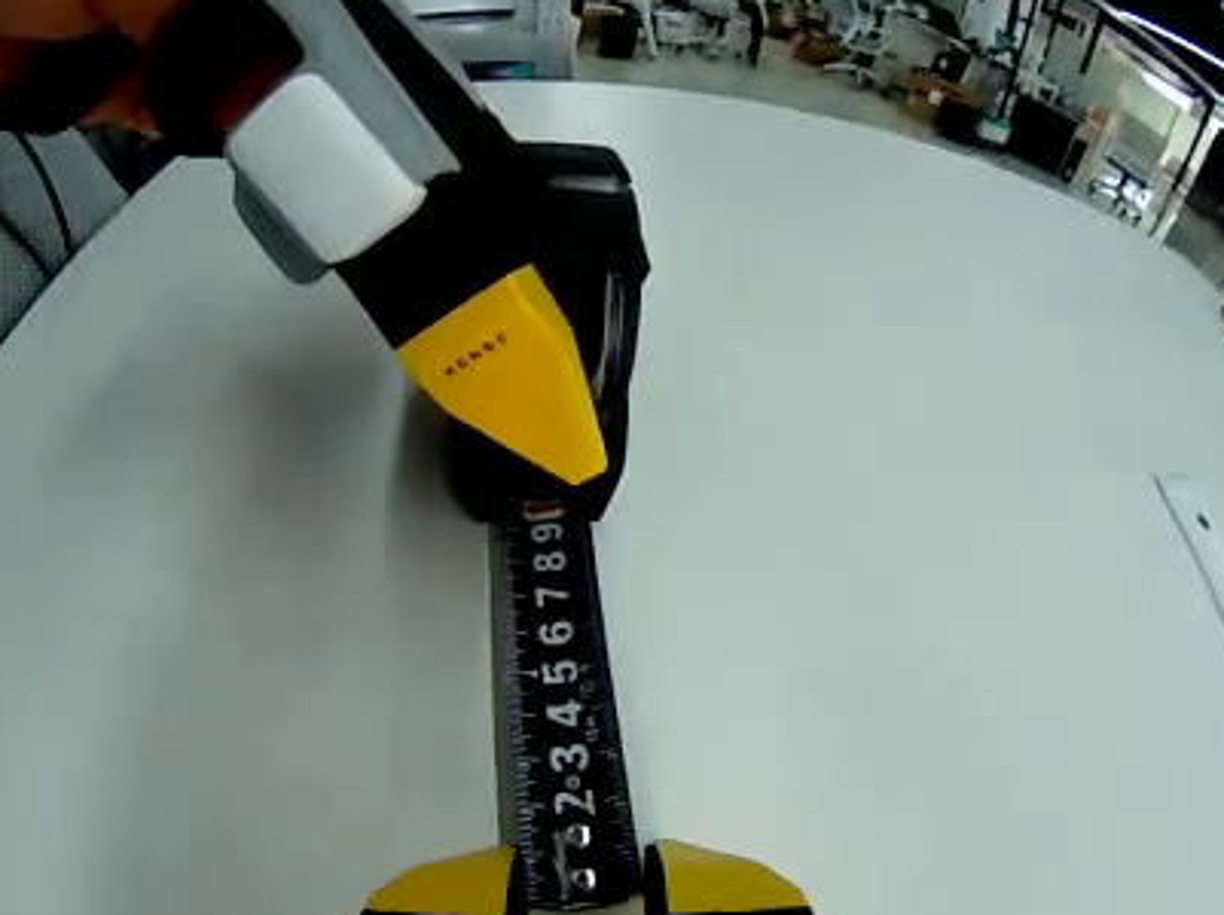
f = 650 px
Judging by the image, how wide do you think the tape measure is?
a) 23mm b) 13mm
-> a) 23mm
